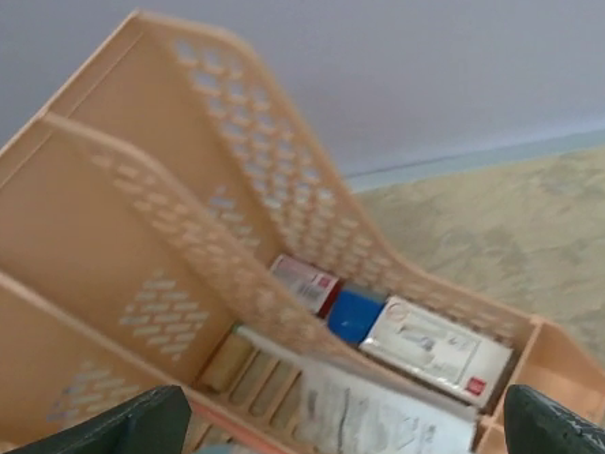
Prompt: how far do I still have to push forward to be even with the orange organizer at (90,221)
Answer in a sentence.
Response: The along-axis distance from the fingertips to the orange organizer at (90,221) works out to 176 mm.

Prompt: is the orange organizer at (90,221) on the gripper's right side
Response: no

